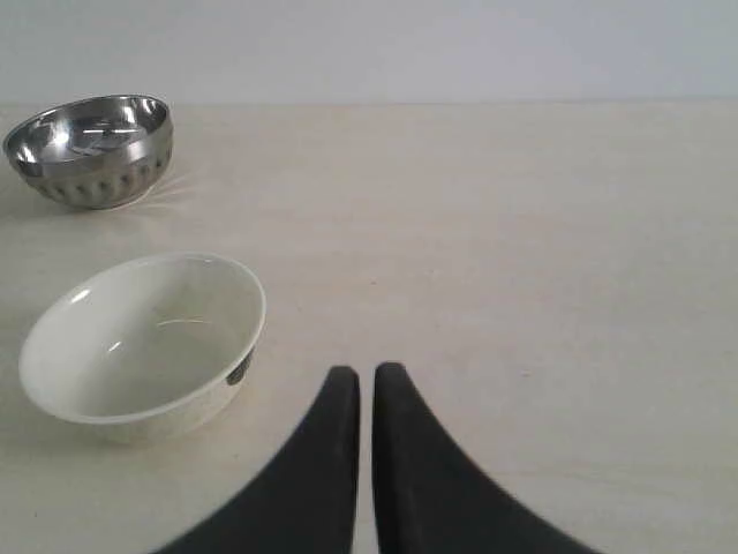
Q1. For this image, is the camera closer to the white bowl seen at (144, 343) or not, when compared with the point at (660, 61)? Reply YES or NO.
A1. YES

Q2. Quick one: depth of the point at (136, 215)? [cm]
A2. Around 49.4 cm

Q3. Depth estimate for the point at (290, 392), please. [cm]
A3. Around 32.8 cm

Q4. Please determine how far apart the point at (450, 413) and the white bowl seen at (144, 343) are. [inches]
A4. Around 7.5 in

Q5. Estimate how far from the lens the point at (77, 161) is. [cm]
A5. Around 46.7 cm

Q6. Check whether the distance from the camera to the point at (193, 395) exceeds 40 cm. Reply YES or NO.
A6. NO

